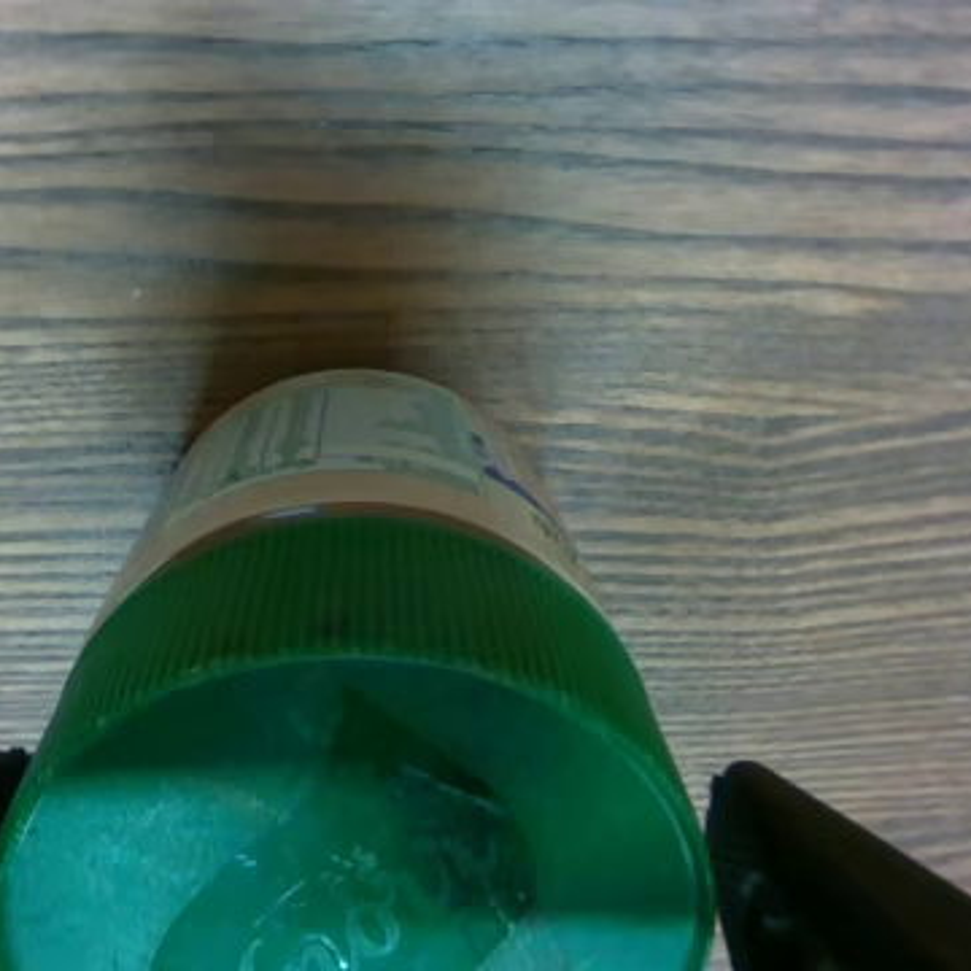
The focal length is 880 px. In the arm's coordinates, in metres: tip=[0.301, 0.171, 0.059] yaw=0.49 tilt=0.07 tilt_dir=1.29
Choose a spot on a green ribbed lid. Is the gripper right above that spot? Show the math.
Green ribbed lid: at (351, 783)
Going straight down, the gripper lands at: (362, 541)
Error right in the image ≈ -0.003 m
Error up in the image ≈ 0.020 m, after correcting for the viewing angle (in raw pixels, the point is below the landing spot)
Image right, in the arm's axes = (cos(yaw), sin(yaw)) = (cos(0.49), sin(0.49)) = (0.882, 0.471)
Image up, in the arm's axes = (-sin(yaw), cos(yaw)) = (-0.471, 0.882)
Move = error right × image right + error up × image up = -0.003 × (0.882, 0.471) + 0.020 × (-0.471, 0.882) = (-0.012, 0.016) m
Goal = tip + move = (0.301, 0.171) + (-0.012, 0.016) = (0.289, 0.187) m
Distance to move = √((-0.012)² + 0.016²) = 0.02000 m
Lined up (within 0.02 m)? 0.02000 ≥ 0.02, so no
